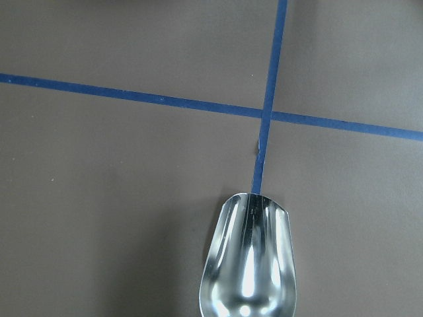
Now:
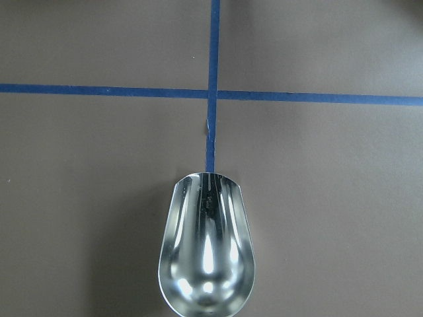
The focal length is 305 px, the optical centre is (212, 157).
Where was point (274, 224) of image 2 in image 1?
[315, 253]
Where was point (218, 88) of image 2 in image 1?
[273, 109]
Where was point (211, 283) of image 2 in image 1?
[248, 307]
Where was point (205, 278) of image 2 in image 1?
[243, 301]
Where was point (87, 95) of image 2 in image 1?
[140, 102]
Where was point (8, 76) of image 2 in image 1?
[62, 74]
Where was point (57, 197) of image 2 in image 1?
[100, 201]
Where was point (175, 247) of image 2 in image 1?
[217, 267]
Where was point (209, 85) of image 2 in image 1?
[264, 105]
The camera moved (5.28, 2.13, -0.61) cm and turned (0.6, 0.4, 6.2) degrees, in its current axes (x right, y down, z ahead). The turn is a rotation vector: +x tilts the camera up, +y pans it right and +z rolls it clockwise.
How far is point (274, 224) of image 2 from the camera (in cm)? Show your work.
Match in image 1: (315, 253)
Lens distortion: small
With the camera's turn undone = (315, 253) rotated by (-0.6, -0.4, -6.2) degrees = (323, 245)
Disparity in x = 323 − 274 = 49 px
Pixels from centre = 323 − 212 = 111 px
Depth = (focal length × move right − pixels from centre × move ahead) / disparity = (305 × 5.28 − 111 × (-0.61)) / 49 = (1610.4 − (-67.71)) / 49 = 1678.11 / 49 = 34.2 cm
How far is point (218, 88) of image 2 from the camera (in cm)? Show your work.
Match in image 1: (273, 109)
Lens distortion: small
With the camera's turn undone = (273, 109) rotated by (-0.6, -0.4, -6.2) degrees = (265, 106)
Disparity in x = 265 − 218 = 47 px
Pixels from centre = 265 − 212 = 53 px
Depth = (focal length × move right − pixels from centre × move ahead) / disparity = (305 × 5.28 − 53 × (-0.61)) / 47 = (1610.4 − (-32.33)) / 47 = 1642.73 / 47 = 35.0 cm
